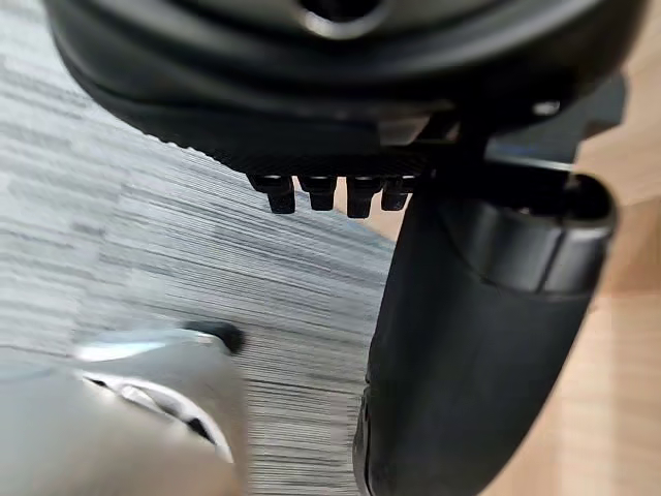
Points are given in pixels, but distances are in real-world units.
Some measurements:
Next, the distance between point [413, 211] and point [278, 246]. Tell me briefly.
Roughly 0.566 m.

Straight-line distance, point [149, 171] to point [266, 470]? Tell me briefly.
Roughly 0.563 m in a straight line.

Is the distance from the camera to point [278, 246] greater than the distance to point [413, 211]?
Yes

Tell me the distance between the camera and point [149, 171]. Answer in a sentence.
The camera is 0.540 m from point [149, 171].

